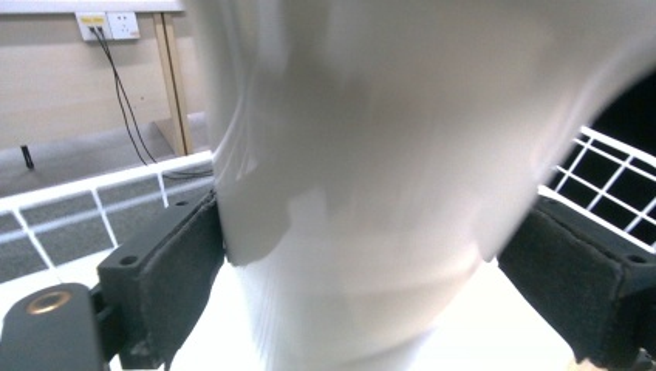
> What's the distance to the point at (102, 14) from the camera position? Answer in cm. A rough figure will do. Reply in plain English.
Measured from the camera, the point at (102, 14) is 109 cm away.
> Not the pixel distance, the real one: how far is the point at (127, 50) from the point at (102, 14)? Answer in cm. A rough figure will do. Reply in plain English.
The vector from the point at (127, 50) to the point at (102, 14) has a length of 13 cm.
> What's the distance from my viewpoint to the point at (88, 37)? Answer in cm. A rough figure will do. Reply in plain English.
Relative to the camera, the point at (88, 37) sits at a depth of 110 cm.
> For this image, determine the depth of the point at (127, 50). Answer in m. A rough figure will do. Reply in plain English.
In this image, the depth of the point at (127, 50) is roughly 1.20 m.
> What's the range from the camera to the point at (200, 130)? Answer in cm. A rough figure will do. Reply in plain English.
The depth of the point at (200, 130) is 161 cm.
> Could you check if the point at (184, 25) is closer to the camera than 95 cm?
No.
